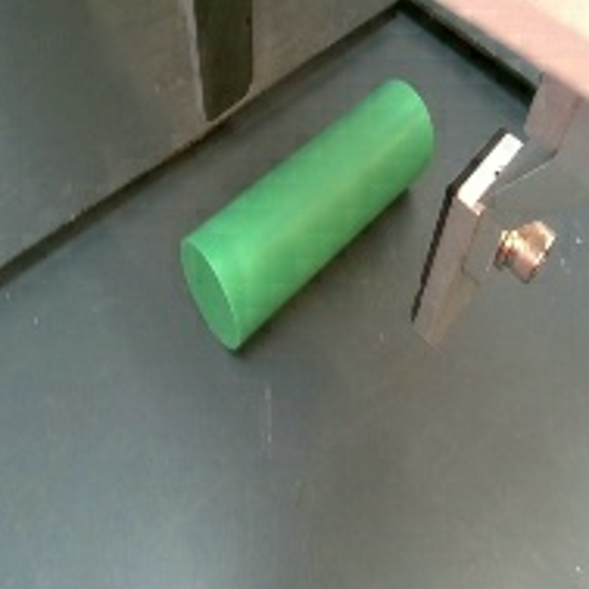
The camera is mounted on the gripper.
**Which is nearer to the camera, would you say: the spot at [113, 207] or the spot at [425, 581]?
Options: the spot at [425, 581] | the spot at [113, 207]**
the spot at [425, 581]

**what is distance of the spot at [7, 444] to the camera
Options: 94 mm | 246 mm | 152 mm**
152 mm

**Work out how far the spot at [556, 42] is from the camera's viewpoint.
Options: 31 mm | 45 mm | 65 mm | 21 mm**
65 mm

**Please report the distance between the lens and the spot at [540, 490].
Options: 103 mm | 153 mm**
153 mm

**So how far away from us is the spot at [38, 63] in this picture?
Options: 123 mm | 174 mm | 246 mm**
174 mm

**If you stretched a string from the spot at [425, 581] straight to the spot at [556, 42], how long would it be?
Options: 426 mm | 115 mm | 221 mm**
115 mm

